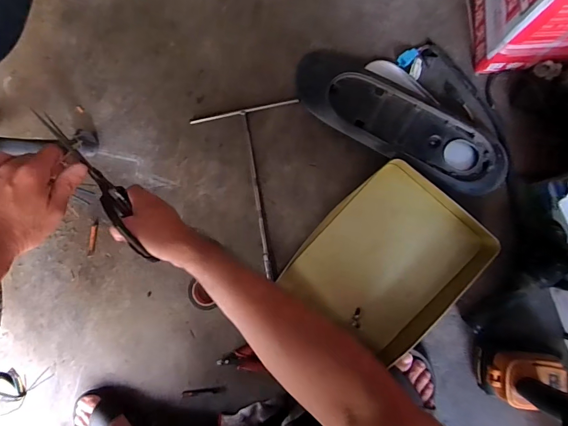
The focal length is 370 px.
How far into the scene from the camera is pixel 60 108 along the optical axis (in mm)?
683

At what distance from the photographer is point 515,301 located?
60.4 cm

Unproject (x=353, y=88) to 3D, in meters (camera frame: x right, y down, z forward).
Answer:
(0.111, -0.204, 0.600)

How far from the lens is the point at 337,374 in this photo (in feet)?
1.083

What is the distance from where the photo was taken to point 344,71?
610mm

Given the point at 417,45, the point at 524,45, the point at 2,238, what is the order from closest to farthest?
the point at 2,238, the point at 524,45, the point at 417,45

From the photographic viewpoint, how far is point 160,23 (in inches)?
26.15

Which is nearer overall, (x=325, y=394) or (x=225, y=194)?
(x=325, y=394)

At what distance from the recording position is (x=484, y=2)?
592 mm

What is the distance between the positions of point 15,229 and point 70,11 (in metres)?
0.550

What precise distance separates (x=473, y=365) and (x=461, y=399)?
0.212 feet

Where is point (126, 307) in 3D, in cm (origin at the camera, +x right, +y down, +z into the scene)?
(-29.3, 17.5, 66.7)

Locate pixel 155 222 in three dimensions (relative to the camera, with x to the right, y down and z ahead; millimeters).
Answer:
(-145, 10, 403)

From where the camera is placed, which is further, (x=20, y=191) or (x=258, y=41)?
(x=258, y=41)

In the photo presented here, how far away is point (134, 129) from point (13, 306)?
415 millimetres

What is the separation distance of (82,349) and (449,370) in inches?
25.51

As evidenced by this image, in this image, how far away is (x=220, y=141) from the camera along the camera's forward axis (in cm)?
65.2

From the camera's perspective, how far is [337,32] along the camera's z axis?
0.646m

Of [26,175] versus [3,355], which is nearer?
[26,175]

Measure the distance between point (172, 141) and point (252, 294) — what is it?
1.301 ft

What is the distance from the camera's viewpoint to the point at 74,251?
2.215 ft

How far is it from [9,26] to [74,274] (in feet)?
1.388

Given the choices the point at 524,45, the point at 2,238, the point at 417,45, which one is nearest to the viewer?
the point at 2,238
